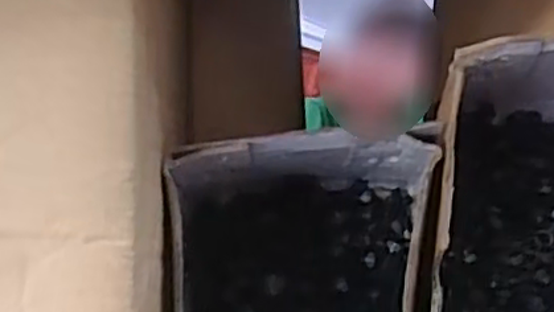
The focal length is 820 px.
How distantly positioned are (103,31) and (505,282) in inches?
9.46

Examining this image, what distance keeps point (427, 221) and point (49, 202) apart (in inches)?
6.47

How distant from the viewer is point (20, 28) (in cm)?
34.2

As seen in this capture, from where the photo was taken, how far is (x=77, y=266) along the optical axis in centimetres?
32.9

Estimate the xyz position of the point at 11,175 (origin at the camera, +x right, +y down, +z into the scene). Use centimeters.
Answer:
(-10.6, 0.8, 33.4)

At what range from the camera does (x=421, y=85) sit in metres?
0.434

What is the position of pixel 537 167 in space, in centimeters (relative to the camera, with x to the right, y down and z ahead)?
(14.2, 0.6, 43.8)

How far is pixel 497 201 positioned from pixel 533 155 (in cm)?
3.8

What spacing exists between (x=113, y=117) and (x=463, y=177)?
0.620 ft

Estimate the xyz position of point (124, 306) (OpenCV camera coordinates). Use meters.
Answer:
(-0.060, 0.060, 0.326)

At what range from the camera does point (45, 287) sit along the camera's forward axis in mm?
328

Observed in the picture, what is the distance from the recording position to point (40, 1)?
342 mm

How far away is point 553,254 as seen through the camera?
43.3 cm

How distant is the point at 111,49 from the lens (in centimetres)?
34.0

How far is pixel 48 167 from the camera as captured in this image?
334 mm

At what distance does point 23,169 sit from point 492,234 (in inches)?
9.18

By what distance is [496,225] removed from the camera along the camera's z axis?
1.384 ft
